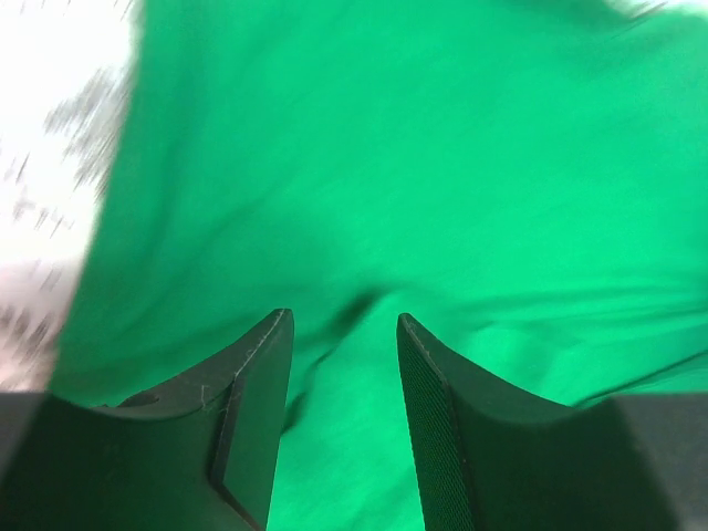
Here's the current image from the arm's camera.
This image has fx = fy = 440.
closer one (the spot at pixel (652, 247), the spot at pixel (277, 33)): The spot at pixel (277, 33).
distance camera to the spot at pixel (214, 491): 6.7 cm.
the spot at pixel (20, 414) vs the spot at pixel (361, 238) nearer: The spot at pixel (20, 414).
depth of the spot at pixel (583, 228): 23.3 cm.
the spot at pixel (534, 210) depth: 21.1 cm.
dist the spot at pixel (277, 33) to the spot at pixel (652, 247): 25.1 cm.
